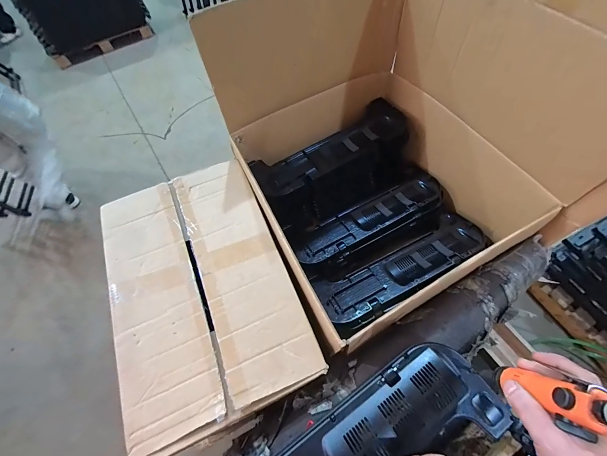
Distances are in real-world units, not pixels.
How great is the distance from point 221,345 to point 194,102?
2.124 metres

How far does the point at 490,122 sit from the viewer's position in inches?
25.13

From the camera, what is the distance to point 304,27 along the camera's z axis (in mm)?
622

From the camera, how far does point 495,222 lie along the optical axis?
74.2cm

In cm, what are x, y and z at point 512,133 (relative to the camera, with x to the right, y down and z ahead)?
(46.2, -20.8, 60.9)

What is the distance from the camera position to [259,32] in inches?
22.52

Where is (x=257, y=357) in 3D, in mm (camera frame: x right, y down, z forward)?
(-82, 231, 494)

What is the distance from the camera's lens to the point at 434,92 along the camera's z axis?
0.715 m

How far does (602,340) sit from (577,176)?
3.794 feet

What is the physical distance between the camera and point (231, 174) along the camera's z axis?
2.226 ft

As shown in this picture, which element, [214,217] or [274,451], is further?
[214,217]

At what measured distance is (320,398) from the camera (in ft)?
1.644

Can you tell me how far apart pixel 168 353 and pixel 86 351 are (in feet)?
4.698

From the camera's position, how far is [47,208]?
1507mm

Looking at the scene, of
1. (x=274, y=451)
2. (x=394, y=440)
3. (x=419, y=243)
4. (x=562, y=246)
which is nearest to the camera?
(x=394, y=440)

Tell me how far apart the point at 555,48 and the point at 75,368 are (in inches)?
86.66

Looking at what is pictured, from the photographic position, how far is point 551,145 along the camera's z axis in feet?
1.800

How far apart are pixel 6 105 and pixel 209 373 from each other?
1.658 meters

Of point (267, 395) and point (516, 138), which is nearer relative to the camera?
point (267, 395)

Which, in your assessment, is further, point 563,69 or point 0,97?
point 0,97

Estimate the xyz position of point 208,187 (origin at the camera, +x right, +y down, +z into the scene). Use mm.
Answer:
(-232, -99, 670)

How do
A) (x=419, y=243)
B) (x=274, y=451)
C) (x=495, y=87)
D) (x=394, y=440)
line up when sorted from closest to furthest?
(x=394, y=440), (x=274, y=451), (x=495, y=87), (x=419, y=243)

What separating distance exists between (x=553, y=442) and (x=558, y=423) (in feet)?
0.064
